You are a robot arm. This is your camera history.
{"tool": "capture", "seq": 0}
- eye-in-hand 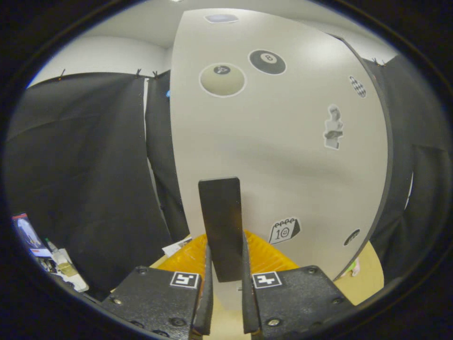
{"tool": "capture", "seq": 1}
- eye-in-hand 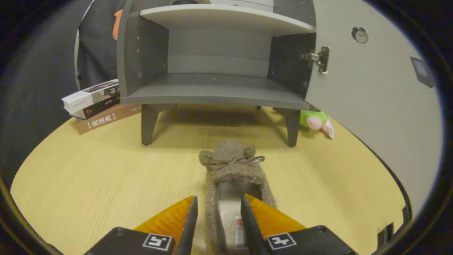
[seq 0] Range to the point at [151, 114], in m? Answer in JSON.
{"result_m": 0.976}

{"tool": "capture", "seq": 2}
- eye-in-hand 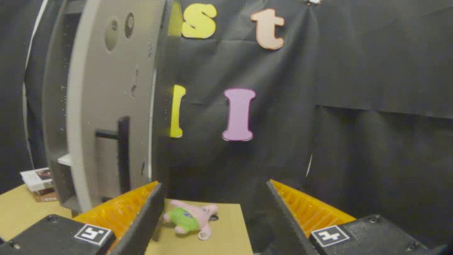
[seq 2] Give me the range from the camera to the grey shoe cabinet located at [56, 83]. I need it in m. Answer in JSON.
{"result_m": 0.474}

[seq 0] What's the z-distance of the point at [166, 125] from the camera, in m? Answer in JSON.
{"result_m": 0.985}

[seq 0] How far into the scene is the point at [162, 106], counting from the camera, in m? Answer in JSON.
{"result_m": 0.961}

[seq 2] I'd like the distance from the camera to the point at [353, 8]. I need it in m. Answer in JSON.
{"result_m": 0.636}

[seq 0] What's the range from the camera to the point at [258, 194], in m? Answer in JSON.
{"result_m": 0.136}

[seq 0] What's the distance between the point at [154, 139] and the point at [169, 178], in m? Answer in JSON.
{"result_m": 0.349}

